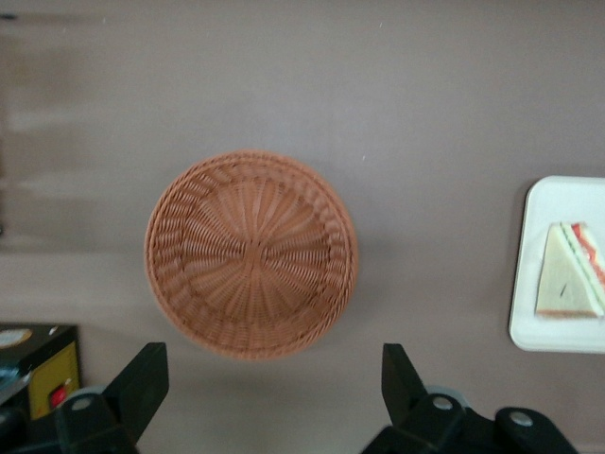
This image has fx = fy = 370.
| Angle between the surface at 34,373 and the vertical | 0° |
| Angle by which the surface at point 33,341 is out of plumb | 1° |
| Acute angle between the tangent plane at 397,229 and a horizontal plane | 0° |
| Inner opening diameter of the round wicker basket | 27.4 centimetres |
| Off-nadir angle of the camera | 8° |
